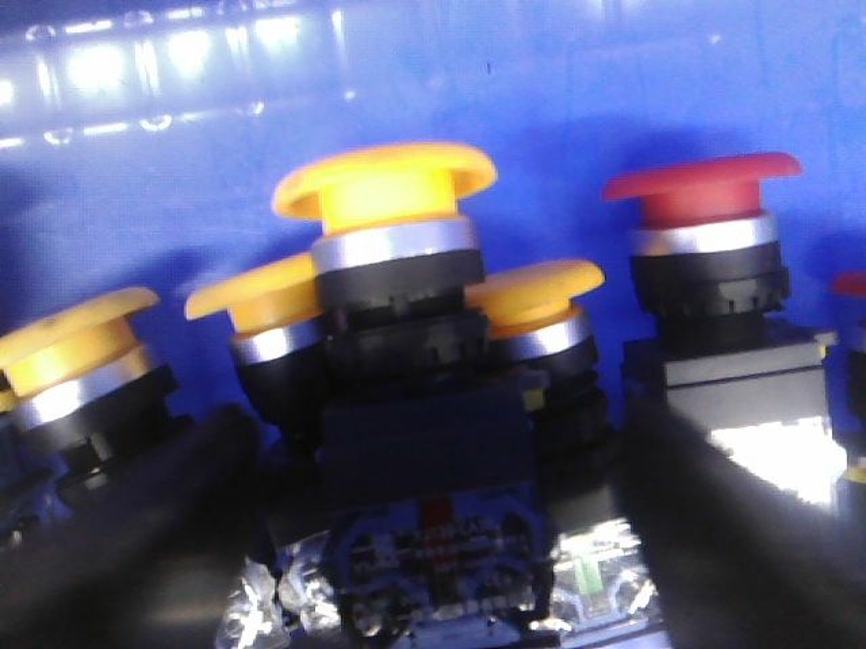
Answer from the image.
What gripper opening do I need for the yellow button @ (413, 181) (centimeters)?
1.2 cm
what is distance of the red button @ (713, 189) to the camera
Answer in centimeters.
13.2 cm
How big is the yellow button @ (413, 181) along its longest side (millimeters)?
37 mm
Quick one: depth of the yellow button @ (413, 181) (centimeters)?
10.5 cm
